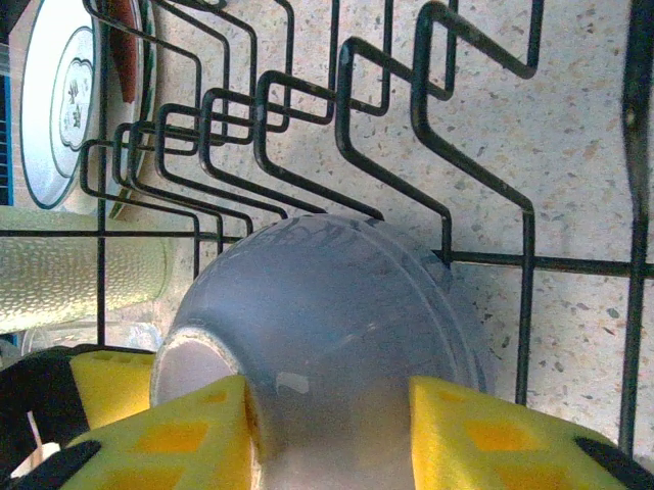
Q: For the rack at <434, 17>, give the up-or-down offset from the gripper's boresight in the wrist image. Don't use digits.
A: Eight centimetres up.
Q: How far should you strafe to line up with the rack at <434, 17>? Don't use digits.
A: Two centimetres to the right.
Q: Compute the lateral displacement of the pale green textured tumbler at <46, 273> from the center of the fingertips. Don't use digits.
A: Seventeen centimetres to the left.
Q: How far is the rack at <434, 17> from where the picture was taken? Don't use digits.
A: Seven centimetres.
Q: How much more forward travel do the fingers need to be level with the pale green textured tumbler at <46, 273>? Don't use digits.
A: Thirteen centimetres.
